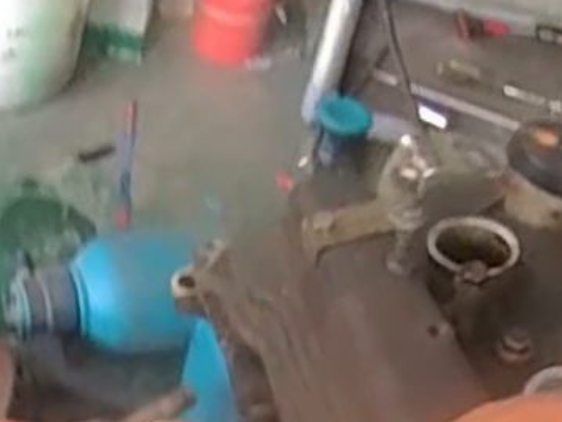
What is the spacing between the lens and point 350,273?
400 millimetres

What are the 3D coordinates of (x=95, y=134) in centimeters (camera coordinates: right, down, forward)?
(-26.3, -10.8, 139.6)

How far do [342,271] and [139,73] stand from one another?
128.5cm

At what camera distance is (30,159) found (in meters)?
1.360

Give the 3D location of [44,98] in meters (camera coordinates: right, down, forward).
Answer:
(-0.351, -0.167, 1.453)

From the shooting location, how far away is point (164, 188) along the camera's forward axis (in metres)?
1.366

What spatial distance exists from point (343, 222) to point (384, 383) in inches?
2.66

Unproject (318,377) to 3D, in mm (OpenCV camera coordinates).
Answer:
(14, 63, 394)

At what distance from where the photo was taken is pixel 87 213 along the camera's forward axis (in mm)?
1306

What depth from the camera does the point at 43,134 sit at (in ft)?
4.522

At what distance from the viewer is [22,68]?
4.464 feet

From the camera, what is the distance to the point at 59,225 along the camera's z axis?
4.218 ft

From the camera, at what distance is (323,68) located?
1.358 meters

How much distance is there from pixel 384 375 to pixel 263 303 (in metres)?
0.088

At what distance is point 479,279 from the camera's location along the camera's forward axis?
396mm
